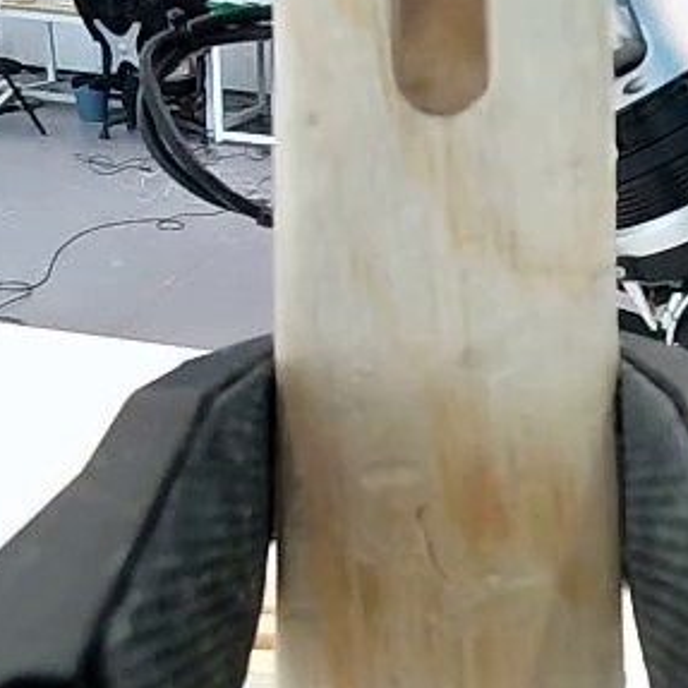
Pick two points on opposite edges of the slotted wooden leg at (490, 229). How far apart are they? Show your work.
Physical size ≈ 3.9 cm
Endpoints: (276, 231), (611, 229)
Size in the image = sqrt((611 - 276)^2 + (231 - 229)^2) = 335 px
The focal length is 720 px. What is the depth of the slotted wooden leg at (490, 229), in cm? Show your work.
Depth = focal length * physical size / size in the image = 720 * 3.9 / 335 = 8.4 cm
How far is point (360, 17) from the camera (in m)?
0.083
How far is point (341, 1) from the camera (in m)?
0.083
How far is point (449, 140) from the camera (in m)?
0.083
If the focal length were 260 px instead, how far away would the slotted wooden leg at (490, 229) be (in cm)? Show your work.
Depth = focal length * physical size / size in the image = 260 * 3.9 / 335 = 3.0 cm
